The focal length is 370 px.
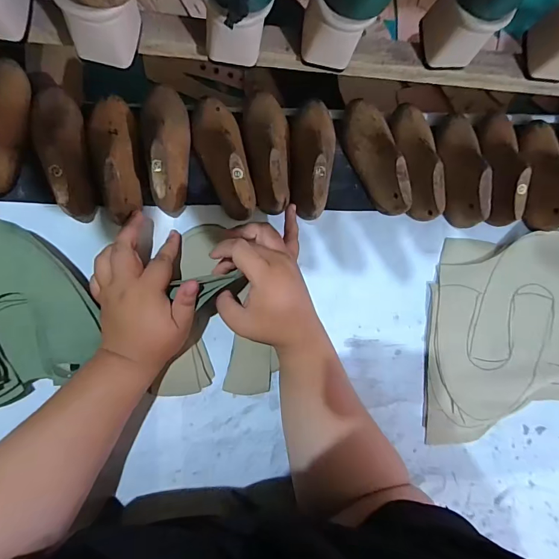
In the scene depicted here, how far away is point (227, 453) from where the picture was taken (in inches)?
17.31

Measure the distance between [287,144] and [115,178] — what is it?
18.8 cm

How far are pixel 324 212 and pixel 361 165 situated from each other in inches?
2.65

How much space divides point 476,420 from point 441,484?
94 mm

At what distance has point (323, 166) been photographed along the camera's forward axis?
1.319 feet

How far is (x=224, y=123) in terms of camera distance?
40.9 centimetres

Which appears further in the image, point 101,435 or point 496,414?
point 496,414

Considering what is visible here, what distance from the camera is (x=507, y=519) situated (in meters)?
0.494

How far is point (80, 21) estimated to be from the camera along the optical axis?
269 millimetres

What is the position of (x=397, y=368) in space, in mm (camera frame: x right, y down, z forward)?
(149, 114, 475)

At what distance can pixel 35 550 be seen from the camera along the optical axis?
0.301 metres

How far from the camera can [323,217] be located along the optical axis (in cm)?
46.3

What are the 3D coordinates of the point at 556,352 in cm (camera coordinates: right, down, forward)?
(36.0, 9.5, 49.5)

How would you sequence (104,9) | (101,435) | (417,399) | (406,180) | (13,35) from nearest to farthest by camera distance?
1. (104,9)
2. (13,35)
3. (101,435)
4. (406,180)
5. (417,399)

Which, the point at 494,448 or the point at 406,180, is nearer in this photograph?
the point at 406,180

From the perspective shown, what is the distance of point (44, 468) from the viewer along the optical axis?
0.299 metres

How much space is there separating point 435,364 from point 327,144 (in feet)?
0.985

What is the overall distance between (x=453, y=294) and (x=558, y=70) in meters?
0.247

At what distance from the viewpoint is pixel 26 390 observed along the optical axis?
39.5 centimetres

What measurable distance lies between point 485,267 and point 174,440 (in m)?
0.441

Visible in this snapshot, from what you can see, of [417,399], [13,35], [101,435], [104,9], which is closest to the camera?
[104,9]

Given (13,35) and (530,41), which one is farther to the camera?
(530,41)

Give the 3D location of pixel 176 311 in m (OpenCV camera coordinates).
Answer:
(-0.102, 0.032, 0.365)
